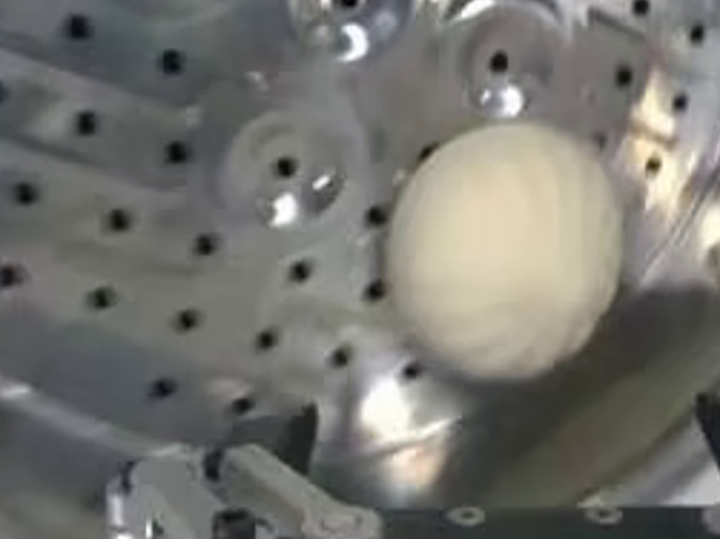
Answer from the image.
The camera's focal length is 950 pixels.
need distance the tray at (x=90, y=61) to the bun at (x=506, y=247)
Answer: 12.2cm.
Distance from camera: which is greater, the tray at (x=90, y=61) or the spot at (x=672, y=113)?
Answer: The spot at (x=672, y=113).
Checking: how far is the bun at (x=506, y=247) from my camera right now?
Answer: 26.5cm.
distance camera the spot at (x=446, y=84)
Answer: 27.8cm.
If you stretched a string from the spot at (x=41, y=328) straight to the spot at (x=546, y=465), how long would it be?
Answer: 15.1cm.
